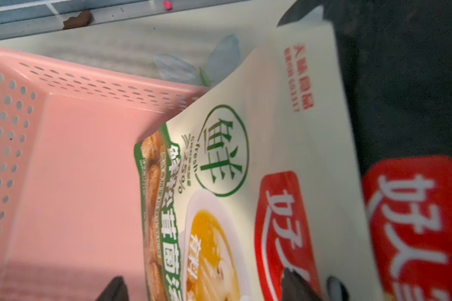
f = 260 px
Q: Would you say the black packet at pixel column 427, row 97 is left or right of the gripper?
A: right
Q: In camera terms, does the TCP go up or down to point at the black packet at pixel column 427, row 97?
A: up
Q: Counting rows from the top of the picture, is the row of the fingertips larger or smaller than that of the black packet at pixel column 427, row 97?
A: larger
